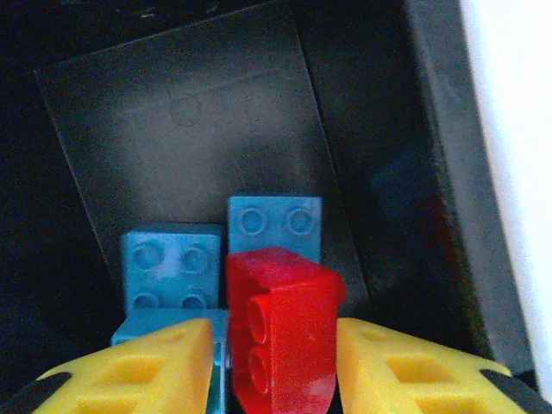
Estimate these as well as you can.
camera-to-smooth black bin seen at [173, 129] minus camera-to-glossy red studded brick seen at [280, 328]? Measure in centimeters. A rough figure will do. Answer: 5
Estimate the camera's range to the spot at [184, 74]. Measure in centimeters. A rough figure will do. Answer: 13
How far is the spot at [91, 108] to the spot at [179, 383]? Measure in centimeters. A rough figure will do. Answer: 11
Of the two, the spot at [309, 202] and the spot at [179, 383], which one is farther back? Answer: spot at [309, 202]
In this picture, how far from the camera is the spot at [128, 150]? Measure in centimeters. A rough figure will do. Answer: 13
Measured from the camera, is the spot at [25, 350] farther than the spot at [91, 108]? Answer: no
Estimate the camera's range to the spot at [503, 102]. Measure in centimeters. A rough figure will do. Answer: 13
